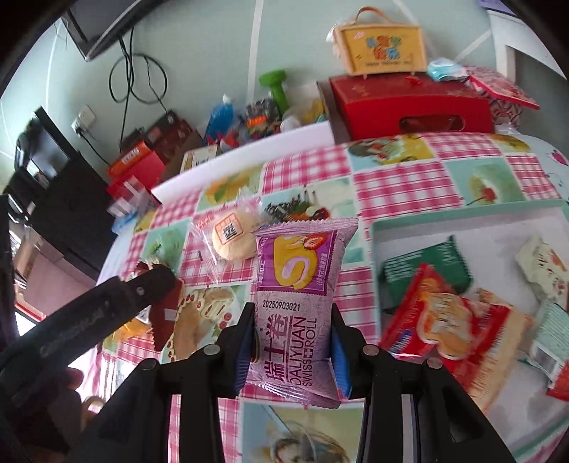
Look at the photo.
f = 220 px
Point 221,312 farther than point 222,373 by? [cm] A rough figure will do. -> The distance from the camera to point 221,312 minus the distance to point 222,373 comes out to 15 centimetres.
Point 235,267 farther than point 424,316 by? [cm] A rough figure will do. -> The distance from the camera to point 235,267 minus the distance to point 424,316 comes out to 14 centimetres.
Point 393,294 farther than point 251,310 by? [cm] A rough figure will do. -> The distance from the camera to point 393,294 minus the distance to point 251,310 comes out to 4 centimetres.
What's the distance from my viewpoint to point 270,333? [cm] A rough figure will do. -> The range from the camera to point 270,333 is 10 centimetres.
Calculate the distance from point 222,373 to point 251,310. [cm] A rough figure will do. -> As the crow flies, point 222,373 to point 251,310 is 4 centimetres.
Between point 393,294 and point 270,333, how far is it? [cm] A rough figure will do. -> The actual distance between point 270,333 and point 393,294 is close to 10 centimetres.
